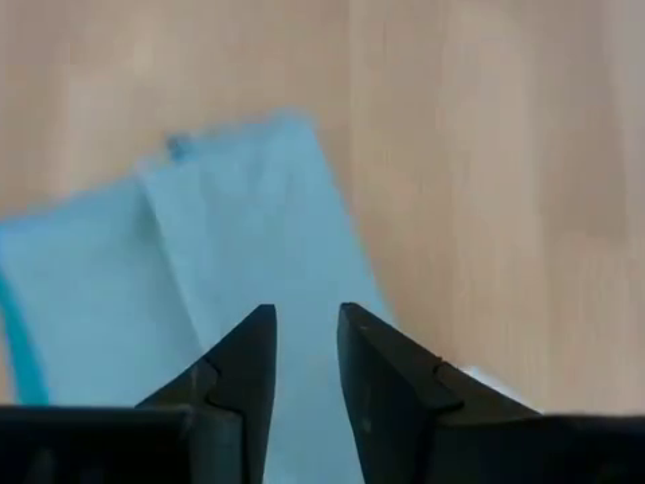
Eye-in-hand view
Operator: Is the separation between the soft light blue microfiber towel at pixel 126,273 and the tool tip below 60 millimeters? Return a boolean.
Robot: False
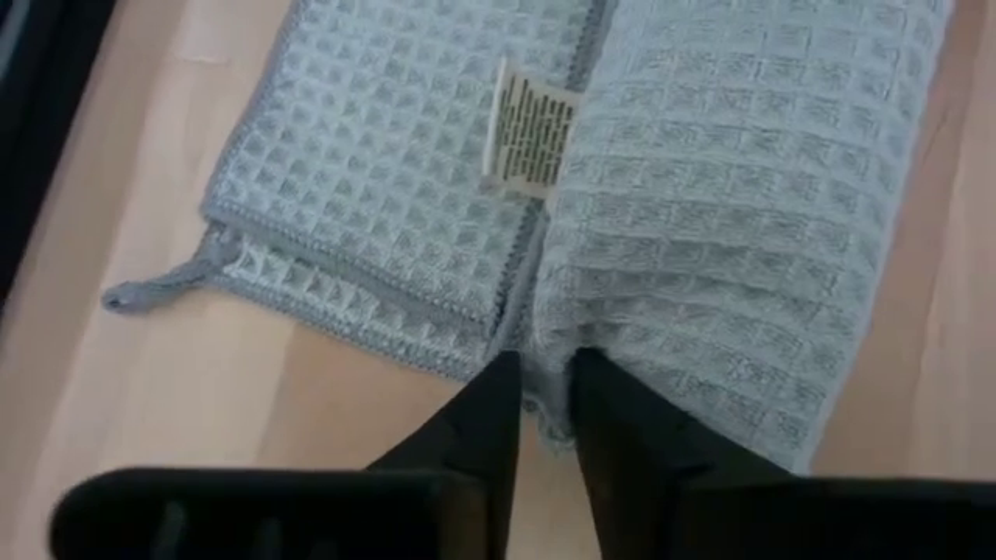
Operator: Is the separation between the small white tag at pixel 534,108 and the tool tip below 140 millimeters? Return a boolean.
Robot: True
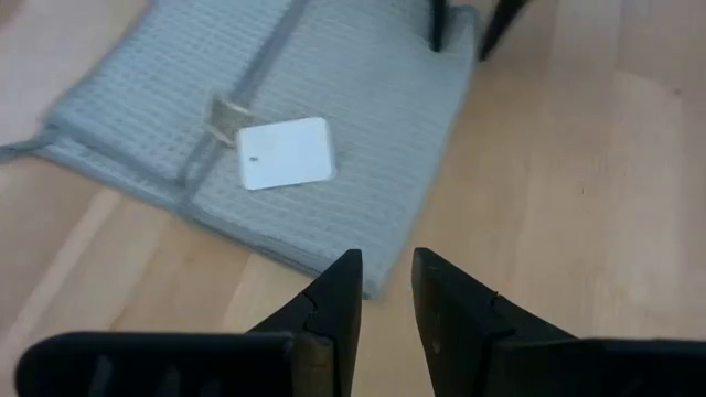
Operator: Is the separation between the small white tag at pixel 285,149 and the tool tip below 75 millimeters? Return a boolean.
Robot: False
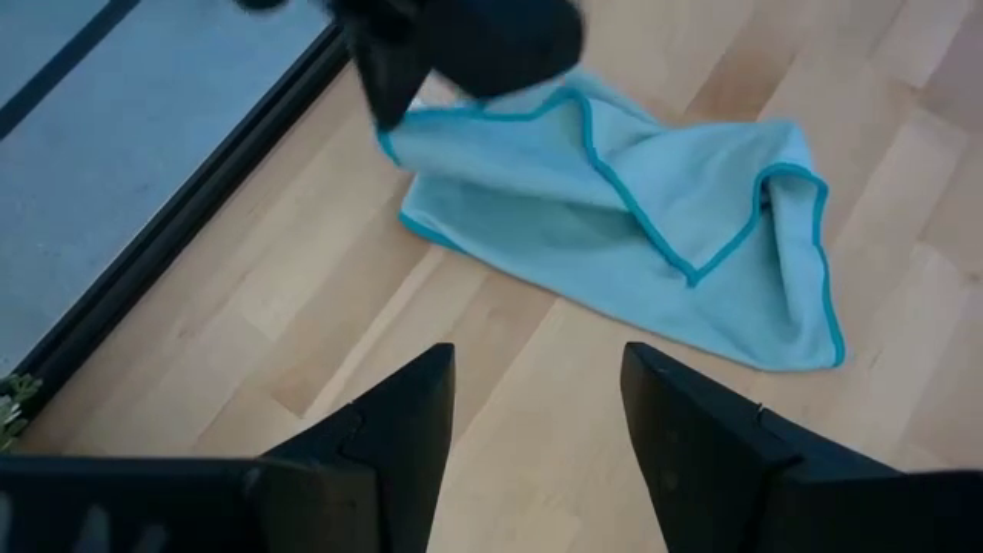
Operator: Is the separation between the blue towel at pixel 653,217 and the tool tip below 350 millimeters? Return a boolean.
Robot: True
